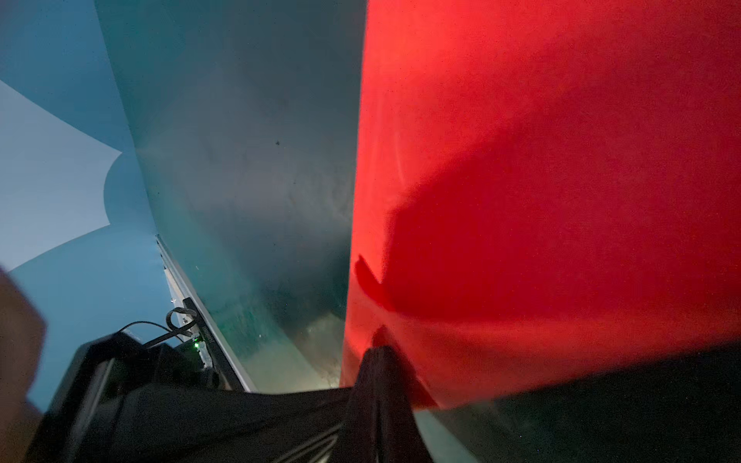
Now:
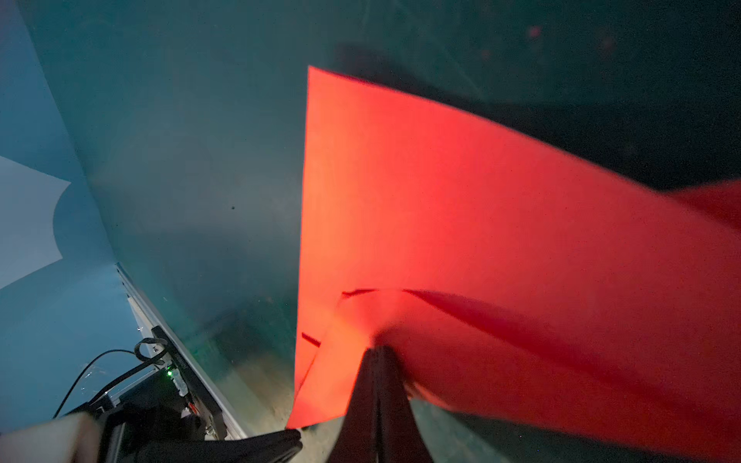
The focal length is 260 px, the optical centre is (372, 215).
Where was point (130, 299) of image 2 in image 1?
[166, 270]
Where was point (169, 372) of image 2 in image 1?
[196, 344]
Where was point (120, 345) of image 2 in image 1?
[153, 315]
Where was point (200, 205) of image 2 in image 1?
[244, 152]
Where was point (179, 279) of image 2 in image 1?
[213, 245]
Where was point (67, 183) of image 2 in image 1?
[119, 153]
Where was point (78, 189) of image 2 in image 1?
[128, 159]
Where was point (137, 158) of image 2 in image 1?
[183, 111]
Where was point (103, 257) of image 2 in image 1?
[144, 227]
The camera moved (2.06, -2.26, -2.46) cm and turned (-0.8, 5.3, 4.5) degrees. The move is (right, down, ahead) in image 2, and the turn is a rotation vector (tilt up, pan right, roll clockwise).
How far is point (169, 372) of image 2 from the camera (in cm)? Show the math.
In image 1: (196, 344)
Lens distortion: small, but non-square pixels can throw off triangulation
Depth by eye ≈ 35.2 cm
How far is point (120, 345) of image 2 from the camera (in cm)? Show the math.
In image 1: (153, 315)
Lens distortion: small
With the camera's turn undone = (153, 315) rotated by (0.8, -5.3, -4.5) degrees = (119, 339)
Shift in y = 339 − 345 = -6 px, too small to triangulate
Depth by eye ≈ 57.7 cm
